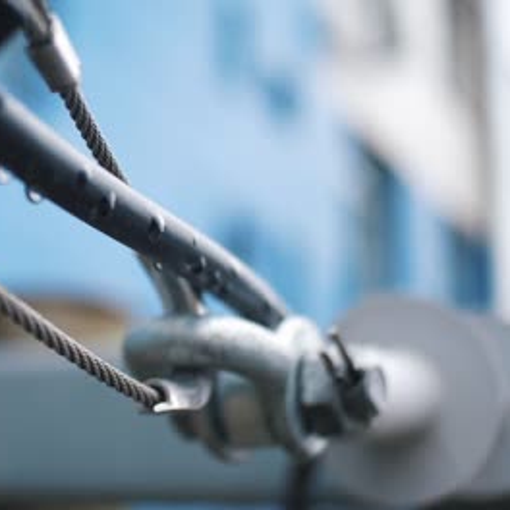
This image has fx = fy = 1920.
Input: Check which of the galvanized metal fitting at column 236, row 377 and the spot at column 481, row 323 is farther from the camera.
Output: The spot at column 481, row 323.
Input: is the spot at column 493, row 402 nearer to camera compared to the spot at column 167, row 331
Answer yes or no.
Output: No.
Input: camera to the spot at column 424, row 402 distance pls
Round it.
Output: 62 cm.
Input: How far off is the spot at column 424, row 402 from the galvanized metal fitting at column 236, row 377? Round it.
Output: 11 cm.
